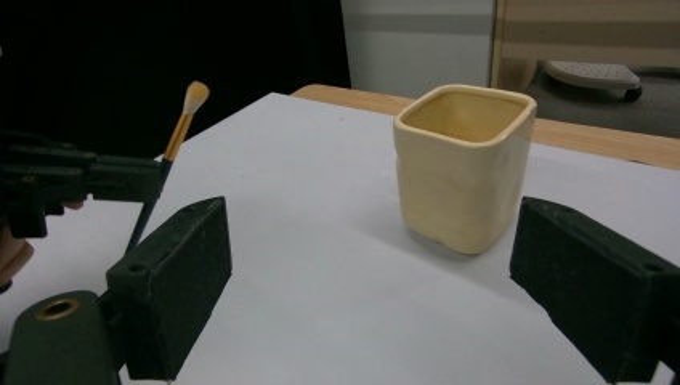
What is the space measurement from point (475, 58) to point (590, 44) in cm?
38.3

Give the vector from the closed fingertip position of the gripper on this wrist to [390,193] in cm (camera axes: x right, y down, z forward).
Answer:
(4.5, -0.5, 25.1)

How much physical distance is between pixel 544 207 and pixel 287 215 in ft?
0.974

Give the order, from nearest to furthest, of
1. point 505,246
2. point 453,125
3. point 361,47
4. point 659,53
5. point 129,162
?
point 129,162 < point 505,246 < point 453,125 < point 659,53 < point 361,47

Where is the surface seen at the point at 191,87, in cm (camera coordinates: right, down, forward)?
(-9.5, -6.7, 22.3)

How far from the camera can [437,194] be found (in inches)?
10.12

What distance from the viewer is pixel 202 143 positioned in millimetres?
541

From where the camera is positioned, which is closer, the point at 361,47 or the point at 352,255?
the point at 352,255

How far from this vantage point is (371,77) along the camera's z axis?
1.789 meters

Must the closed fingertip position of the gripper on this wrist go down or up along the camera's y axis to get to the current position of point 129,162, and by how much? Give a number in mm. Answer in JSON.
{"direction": "up", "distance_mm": 26}

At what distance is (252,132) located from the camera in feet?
1.777

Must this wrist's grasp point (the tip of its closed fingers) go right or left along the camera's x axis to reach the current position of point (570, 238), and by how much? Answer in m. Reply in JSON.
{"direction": "right", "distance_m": 0.043}

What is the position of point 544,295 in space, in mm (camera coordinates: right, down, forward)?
(52, 26, 87)

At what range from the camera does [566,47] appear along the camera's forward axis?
1.220 m

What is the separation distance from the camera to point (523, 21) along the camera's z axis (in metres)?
1.257

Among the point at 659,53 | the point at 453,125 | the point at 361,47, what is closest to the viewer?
the point at 453,125

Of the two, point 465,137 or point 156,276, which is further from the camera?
point 465,137

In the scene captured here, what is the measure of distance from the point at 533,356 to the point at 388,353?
8.8 cm

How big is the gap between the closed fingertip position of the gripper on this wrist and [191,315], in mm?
59

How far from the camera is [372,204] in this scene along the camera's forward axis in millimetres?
355

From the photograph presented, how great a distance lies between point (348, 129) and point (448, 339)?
0.328 m

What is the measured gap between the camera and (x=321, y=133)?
0.497 meters

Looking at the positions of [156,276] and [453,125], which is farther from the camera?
[453,125]

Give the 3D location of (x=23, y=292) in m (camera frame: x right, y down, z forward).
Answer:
(-0.310, 0.099, 0.339)

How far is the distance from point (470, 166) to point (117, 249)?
14.20 inches

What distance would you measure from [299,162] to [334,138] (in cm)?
6.7

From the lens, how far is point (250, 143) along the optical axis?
20.18 inches
